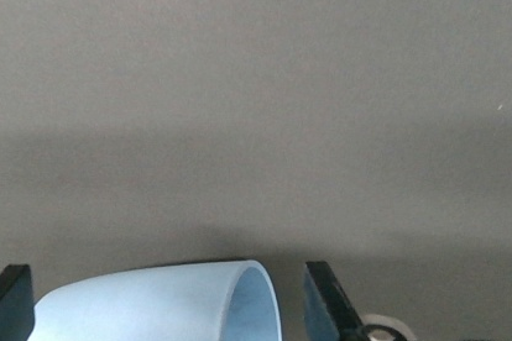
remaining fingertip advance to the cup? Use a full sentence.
The forward distance from the fingertips along the gripper's pointing direction to the cup is 13 mm.
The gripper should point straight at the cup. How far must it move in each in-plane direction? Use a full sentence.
The in-plane displacement between the gripper axis and the cup amounts to 0 mm to the right and 22 mm down.
